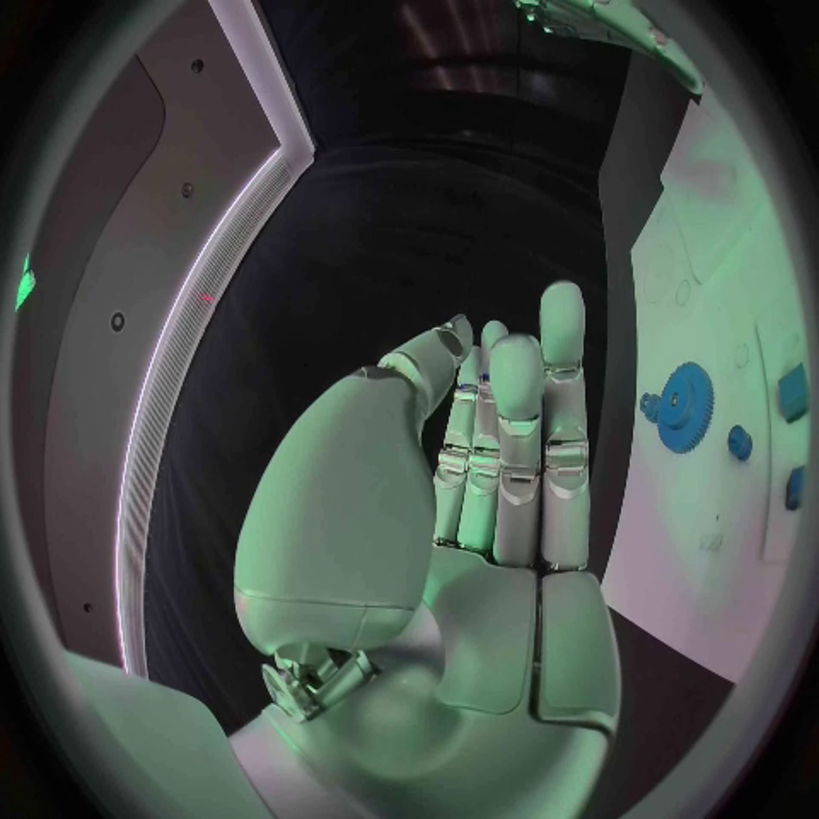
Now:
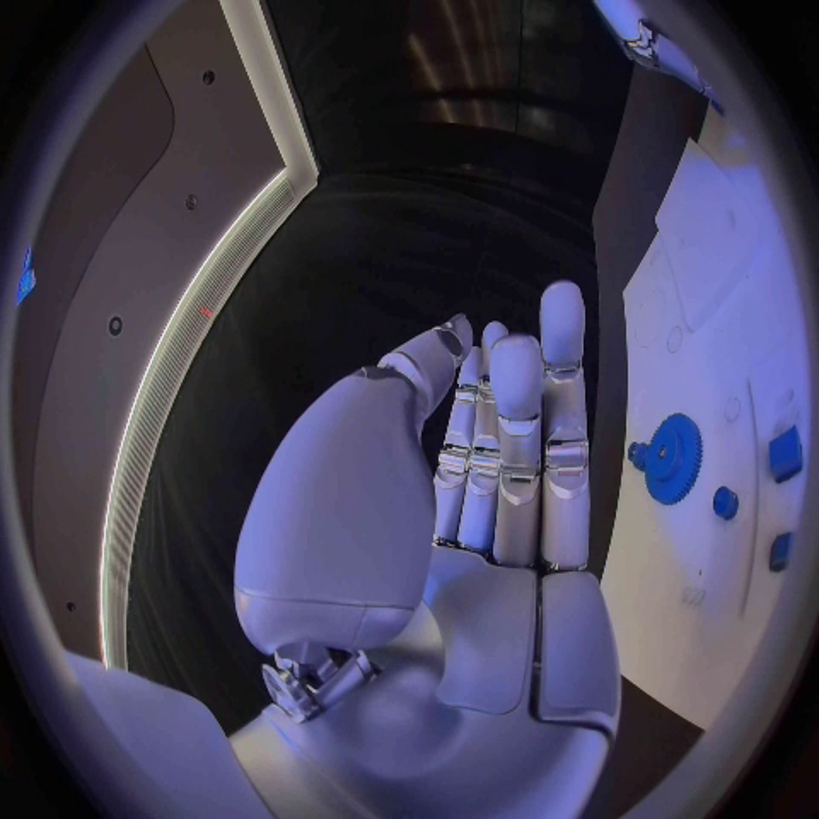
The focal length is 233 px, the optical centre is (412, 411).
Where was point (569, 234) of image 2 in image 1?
[573, 199]
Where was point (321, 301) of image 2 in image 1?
[324, 275]
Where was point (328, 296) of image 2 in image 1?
[331, 269]
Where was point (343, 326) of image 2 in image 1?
[348, 298]
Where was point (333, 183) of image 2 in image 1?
[330, 157]
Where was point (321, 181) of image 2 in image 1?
[318, 157]
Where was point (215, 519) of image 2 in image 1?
[227, 501]
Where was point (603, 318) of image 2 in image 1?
[610, 278]
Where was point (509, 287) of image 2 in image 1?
[514, 252]
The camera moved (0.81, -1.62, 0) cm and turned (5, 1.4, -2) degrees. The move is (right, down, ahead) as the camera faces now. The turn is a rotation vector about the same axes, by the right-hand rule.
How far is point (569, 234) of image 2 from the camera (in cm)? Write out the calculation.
In image 1: (573, 199)
Lens distortion: too large to triangulate
Estimated depth ≈ 72.6 cm
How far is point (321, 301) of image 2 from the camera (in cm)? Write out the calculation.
In image 1: (324, 275)
Lens distortion: too large to triangulate
Estimated depth ≈ 83.9 cm
